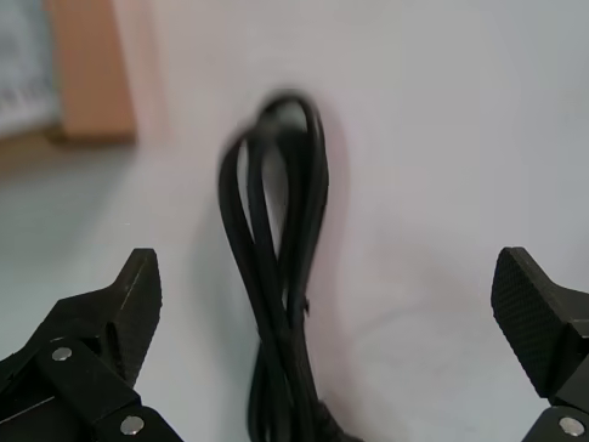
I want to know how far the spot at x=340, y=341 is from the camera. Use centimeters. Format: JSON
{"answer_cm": 25.9}

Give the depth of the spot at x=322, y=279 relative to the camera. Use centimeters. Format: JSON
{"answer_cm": 25.8}

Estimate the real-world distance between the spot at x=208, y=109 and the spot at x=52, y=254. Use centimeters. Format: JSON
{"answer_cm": 14.7}

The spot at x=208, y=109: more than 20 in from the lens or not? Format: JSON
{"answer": false}

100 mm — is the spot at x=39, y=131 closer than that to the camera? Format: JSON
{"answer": false}

